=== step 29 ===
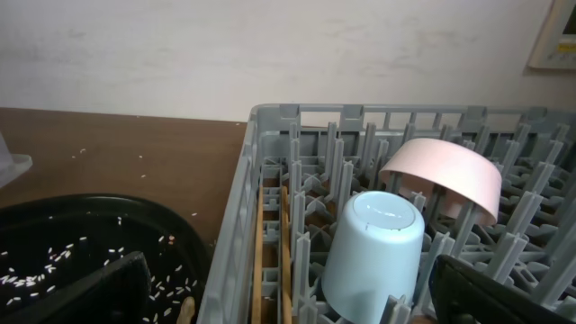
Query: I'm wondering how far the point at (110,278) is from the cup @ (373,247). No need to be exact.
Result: 16 centimeters
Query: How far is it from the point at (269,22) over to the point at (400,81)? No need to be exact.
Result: 28 centimeters
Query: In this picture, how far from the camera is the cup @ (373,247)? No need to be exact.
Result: 20 centimeters
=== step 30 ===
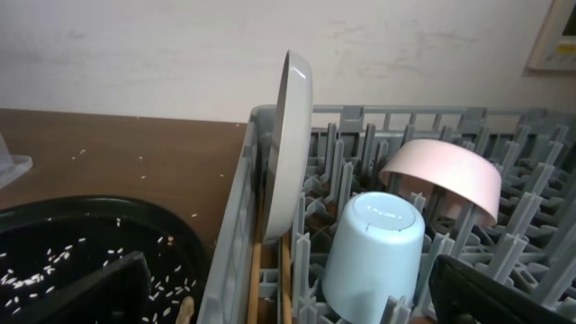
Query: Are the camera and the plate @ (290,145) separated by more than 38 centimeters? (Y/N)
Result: N
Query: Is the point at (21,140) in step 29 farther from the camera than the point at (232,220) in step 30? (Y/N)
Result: Y
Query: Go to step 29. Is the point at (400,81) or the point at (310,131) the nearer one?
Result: the point at (310,131)
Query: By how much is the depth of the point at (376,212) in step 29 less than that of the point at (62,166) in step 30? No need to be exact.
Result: 28 centimeters
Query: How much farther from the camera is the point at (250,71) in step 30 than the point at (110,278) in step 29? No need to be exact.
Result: 53 centimeters
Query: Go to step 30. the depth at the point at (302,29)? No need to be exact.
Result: 56 centimeters
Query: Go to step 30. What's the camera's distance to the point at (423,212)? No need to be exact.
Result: 34 centimeters
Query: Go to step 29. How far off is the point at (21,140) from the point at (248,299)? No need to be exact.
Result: 59 centimeters
